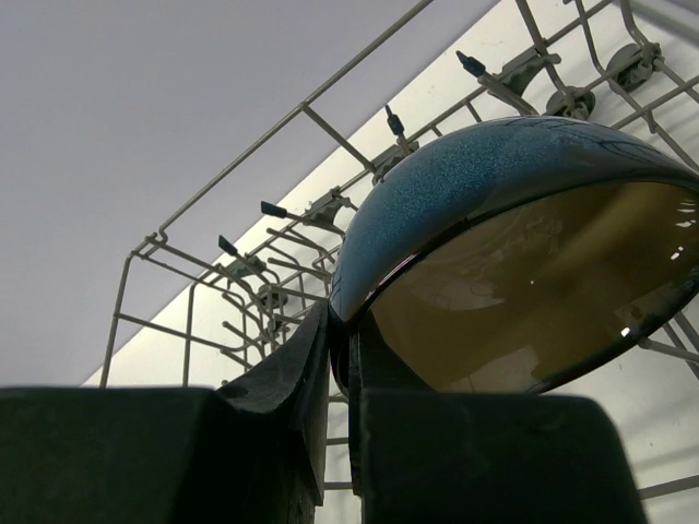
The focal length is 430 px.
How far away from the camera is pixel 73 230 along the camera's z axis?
0.523 meters

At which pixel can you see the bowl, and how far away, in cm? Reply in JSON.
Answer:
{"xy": [470, 186], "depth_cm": 11.0}

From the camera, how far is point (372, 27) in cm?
44.0

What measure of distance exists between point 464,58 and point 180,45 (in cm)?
27.1

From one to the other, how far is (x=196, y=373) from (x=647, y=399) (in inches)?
18.68

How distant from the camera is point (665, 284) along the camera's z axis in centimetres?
16.5

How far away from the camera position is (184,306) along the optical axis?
62.6cm

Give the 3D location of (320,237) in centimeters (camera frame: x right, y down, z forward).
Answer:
(-4.2, -2.6, 48.1)

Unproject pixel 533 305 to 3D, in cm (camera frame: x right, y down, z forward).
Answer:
(7.8, 2.0, 19.1)

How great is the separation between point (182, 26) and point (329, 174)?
0.692 ft

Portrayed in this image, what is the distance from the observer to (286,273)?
19.36 inches

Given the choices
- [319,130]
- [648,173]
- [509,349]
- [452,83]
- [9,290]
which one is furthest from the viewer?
[9,290]

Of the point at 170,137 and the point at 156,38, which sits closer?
the point at 156,38

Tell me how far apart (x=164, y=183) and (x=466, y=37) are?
38.3cm

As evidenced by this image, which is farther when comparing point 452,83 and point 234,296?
point 234,296

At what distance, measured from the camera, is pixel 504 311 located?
0.193 m

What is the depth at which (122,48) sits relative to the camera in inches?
15.53

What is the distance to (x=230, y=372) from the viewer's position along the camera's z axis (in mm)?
490
